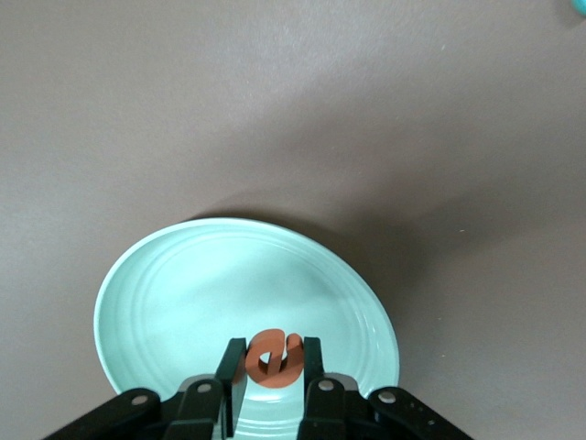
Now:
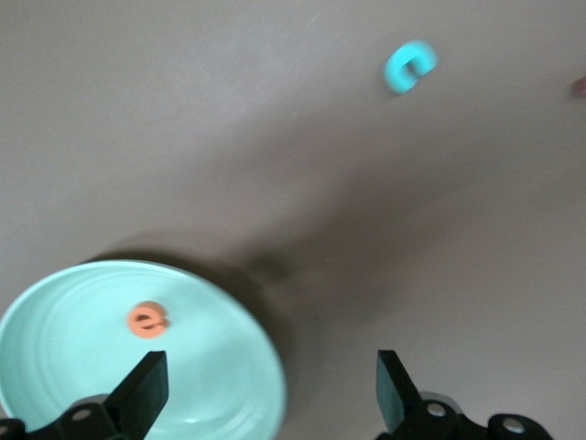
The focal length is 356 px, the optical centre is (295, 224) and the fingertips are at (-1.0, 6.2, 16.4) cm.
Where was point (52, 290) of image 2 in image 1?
[154, 248]
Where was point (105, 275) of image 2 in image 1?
[209, 235]
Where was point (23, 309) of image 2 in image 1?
[124, 268]
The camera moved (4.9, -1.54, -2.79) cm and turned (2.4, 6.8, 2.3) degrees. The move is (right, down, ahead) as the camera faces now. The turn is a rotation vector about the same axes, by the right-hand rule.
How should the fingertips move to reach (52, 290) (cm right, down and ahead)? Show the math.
Same point in image 1: (154, 248)
Lens distortion: small
Without the rotation = (154, 248) rotated by (-2.4, -6.8, -2.3) degrees = (103, 272)
Shift in x = 103 - 52 = 51 px
Pixels from centre = 103 - 295 = -192 px
Depth = (focal length × move right - pixels from centre × move ahead) / shift = (356 × 4.9 - (-192) × (-2.79)) / 51 = (1744.4 - 535.68) / 51 = 1208.72 / 51 = 23.7 cm
Right of the camera ≈ -16.4 cm
Down from the camera ≈ 4.4 cm
Offset = (right, down, depth) - fingertips = (-16.4, 4.4, 23.7) - (-1.0, 6.2, 16.4) = (-15.4, -1.8, 7.3) cm
Between the fingers? no
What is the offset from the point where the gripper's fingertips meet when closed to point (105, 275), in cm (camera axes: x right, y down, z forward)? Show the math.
Same point in image 1: (209, 235)
Lens distortion: small
Without the rotation = (209, 235) rotated by (-2.4, -6.8, -2.3) degrees = (163, 255)
Shift in x = 163 - 105 = 58 px
Pixels from centre = 163 - 295 = -132 px
Depth = (focal length × move right - pixels from centre × move ahead) / shift = (356 × 4.9 - (-132) × (-2.79)) / 58 = (1744.4 - 368.28) / 58 = 1376.12 / 58 = 23.7 cm
Right of the camera = (x - centre x) × depth / focal length = (105 - 295) × 23.7 / 356 = -12.6 cm
Down from the camera = (y - centre y) × depth / focal length = (275 - 224) × 23.7 / 356 = 3.4 cm
Offset = (right, down, depth) - fingertips = (-12.6, 3.4, 23.7) - (-1.0, 6.2, 16.4) = (-11.6, -2.8, 7.3) cm
Between the fingers? no
